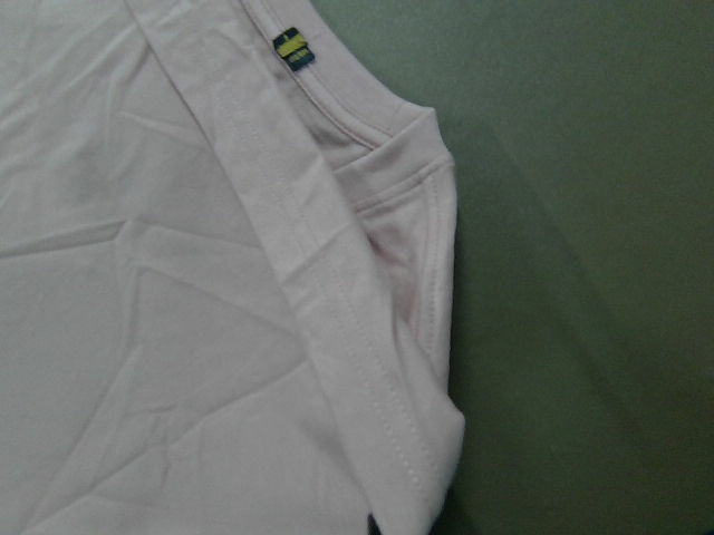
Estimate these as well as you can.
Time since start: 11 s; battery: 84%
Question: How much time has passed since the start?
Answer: 11 seconds have passed since the start.

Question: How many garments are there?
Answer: Just one

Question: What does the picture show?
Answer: A pale pinkish garment with a small dark and yellow neck label lies on a plain green surface.

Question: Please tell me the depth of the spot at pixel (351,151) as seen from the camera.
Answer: about 211mm

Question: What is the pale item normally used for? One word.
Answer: Wearing

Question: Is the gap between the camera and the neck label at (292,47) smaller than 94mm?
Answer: no

